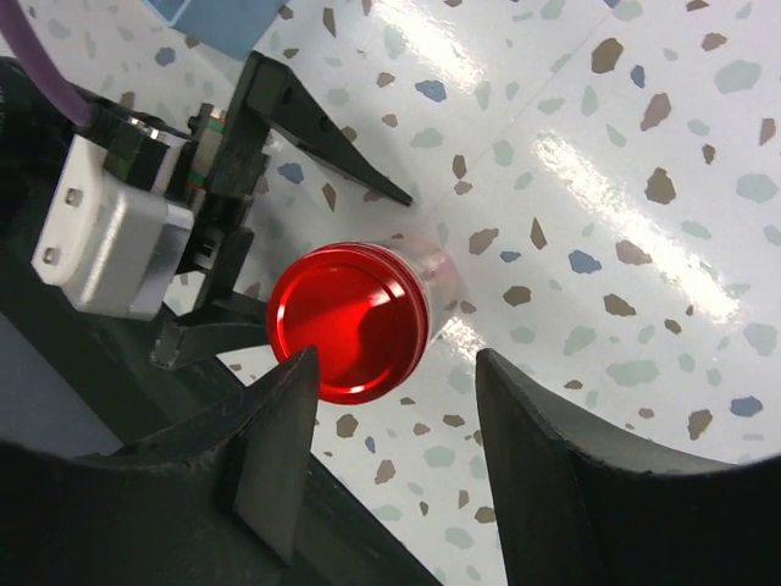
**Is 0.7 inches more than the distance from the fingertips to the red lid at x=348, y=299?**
no

